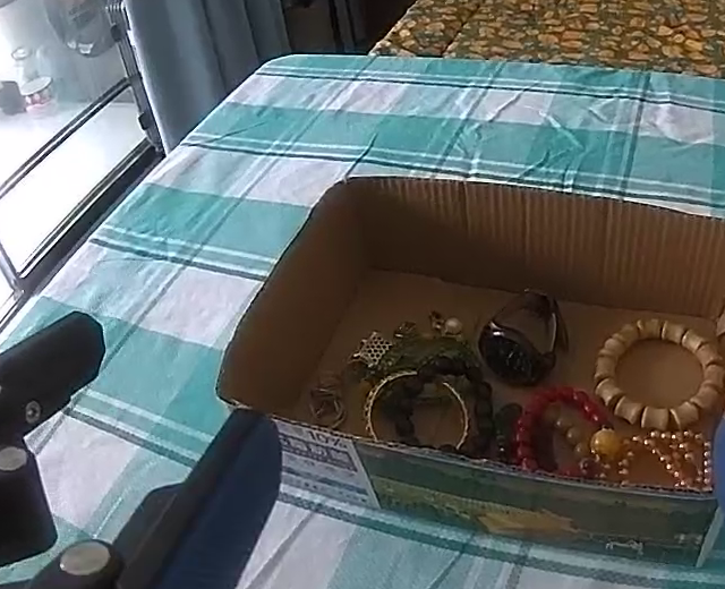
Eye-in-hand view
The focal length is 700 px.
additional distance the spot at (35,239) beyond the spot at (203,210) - 129.4 cm
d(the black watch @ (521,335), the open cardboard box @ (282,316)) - 15.6 cm
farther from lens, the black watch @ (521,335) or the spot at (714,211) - The spot at (714,211)
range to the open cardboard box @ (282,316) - 46.0 cm
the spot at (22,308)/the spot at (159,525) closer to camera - The spot at (159,525)
